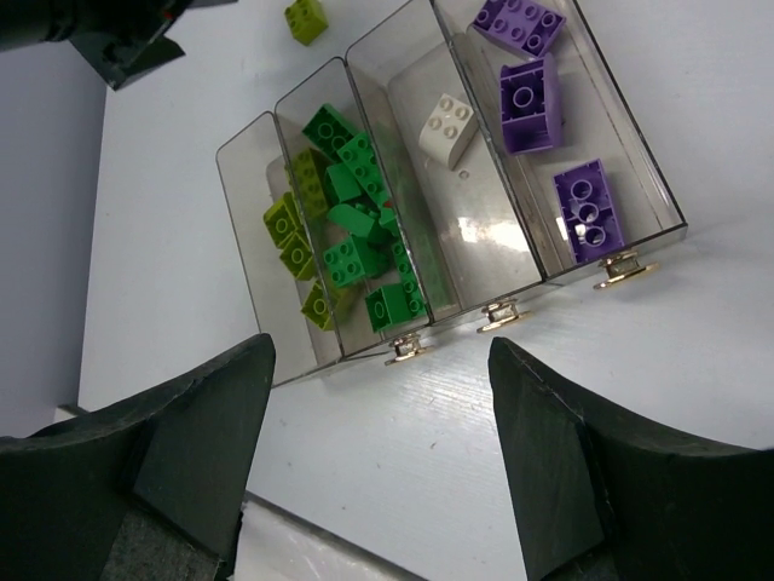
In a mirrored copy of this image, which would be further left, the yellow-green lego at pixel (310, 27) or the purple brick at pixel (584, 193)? The purple brick
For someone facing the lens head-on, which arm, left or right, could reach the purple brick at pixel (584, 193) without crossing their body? Left
